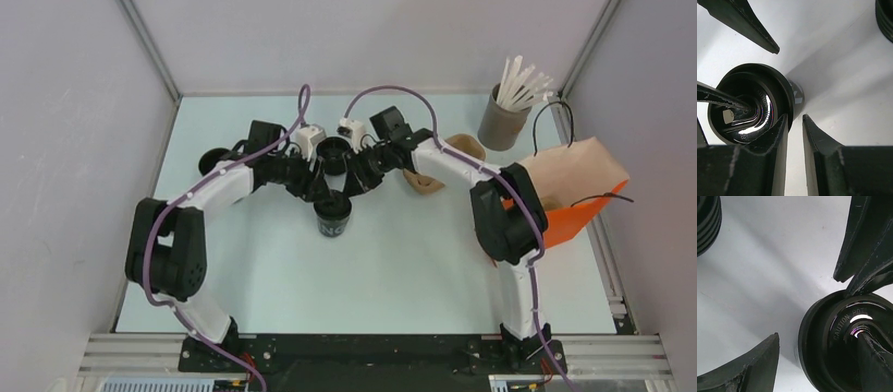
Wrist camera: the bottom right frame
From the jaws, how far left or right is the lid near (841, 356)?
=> Close to 1.6 cm to the right.
